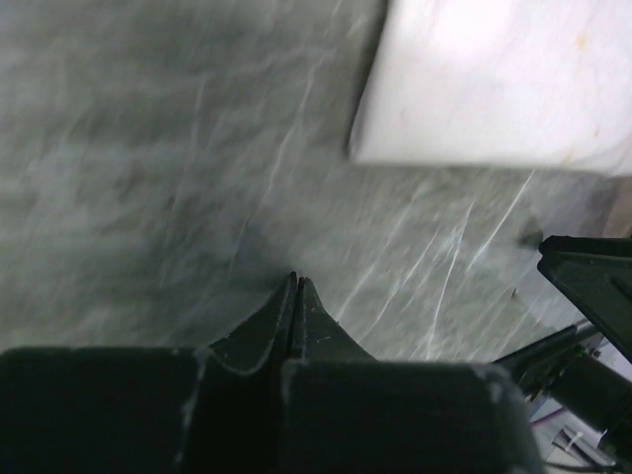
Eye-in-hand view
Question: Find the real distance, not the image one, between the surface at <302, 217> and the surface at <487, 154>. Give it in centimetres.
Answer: They're about 7.8 centimetres apart.

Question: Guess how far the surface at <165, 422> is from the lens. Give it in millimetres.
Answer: It's about 31 millimetres away.

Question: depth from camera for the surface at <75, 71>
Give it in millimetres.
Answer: It's 87 millimetres away.

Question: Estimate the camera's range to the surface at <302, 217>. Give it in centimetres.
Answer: It's 14.2 centimetres away.

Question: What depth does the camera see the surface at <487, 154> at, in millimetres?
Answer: 153 millimetres from the camera.

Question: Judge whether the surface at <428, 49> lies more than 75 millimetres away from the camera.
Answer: Yes.

